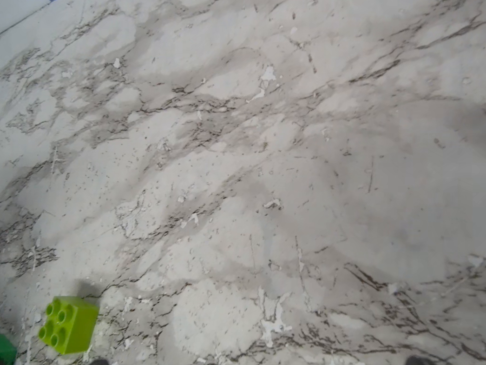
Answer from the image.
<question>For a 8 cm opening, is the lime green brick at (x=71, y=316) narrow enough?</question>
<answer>yes</answer>
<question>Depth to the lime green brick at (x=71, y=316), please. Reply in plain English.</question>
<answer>The depth of the lime green brick at (x=71, y=316) is 22.9 cm.</answer>
